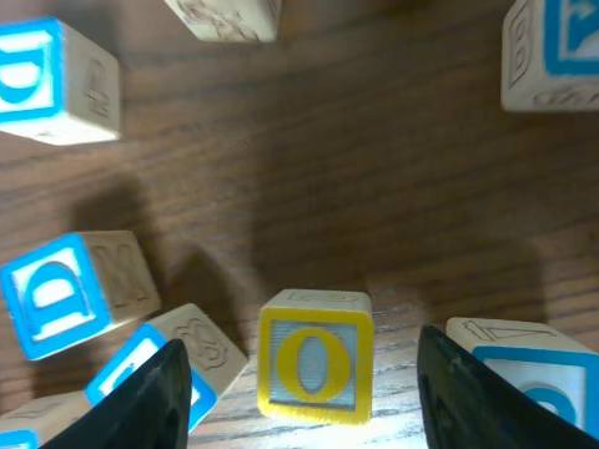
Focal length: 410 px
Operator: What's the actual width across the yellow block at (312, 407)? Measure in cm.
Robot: 3 cm, roughly.
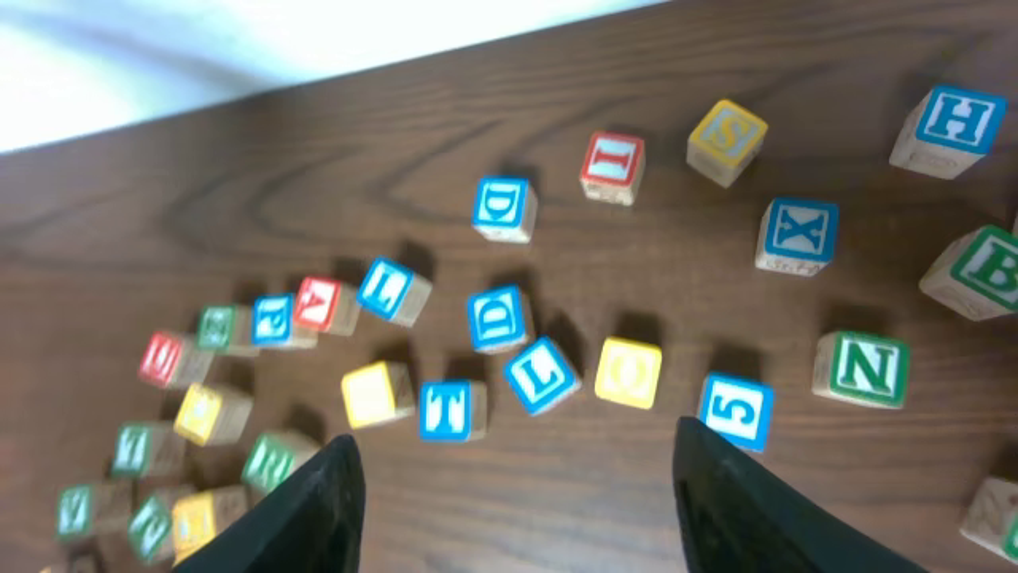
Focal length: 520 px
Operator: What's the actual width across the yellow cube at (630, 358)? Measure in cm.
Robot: 3 cm, roughly.
